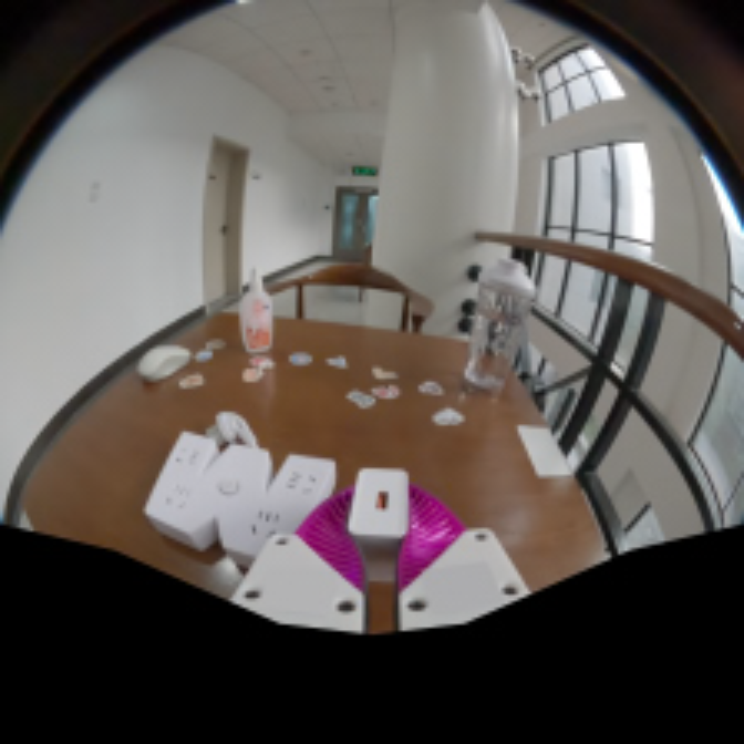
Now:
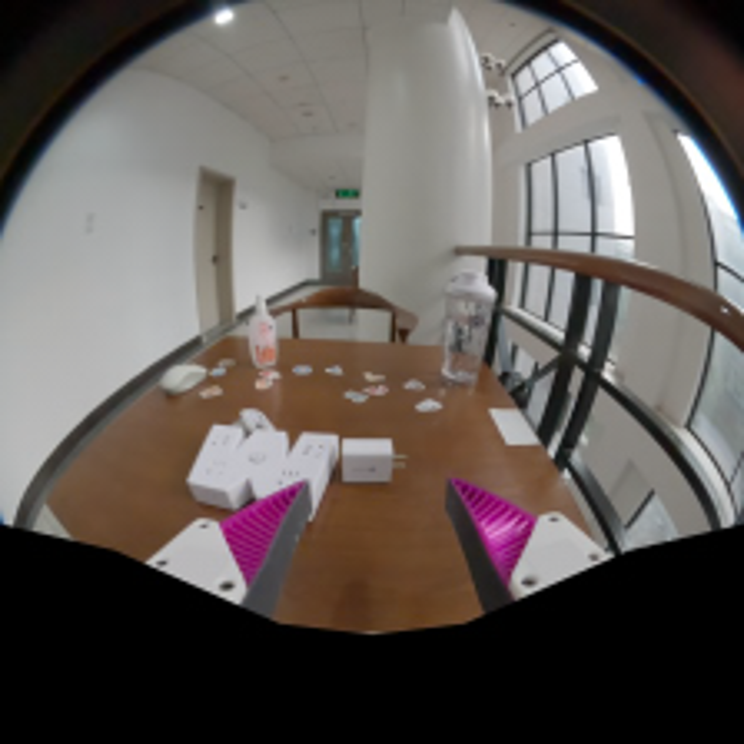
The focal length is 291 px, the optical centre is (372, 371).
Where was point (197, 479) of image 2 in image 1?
[154, 511]
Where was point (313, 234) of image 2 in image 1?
[327, 209]
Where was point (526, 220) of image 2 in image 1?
[545, 213]
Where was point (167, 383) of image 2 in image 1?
[144, 369]
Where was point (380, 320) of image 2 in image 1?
[391, 303]
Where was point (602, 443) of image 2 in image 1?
hidden
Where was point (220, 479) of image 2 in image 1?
[182, 514]
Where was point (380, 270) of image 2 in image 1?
[395, 251]
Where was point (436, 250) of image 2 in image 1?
[456, 233]
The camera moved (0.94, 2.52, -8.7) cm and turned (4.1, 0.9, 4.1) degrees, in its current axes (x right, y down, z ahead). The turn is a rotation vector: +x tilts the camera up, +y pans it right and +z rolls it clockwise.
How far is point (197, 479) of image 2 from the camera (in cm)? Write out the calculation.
Same point in image 1: (154, 511)
Lens distortion: too large to triangulate
Estimated depth ≈ 23.2 cm
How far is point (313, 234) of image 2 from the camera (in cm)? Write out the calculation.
Same point in image 1: (327, 209)
Lens distortion: too large to triangulate
Estimated depth ≈ 706.4 cm
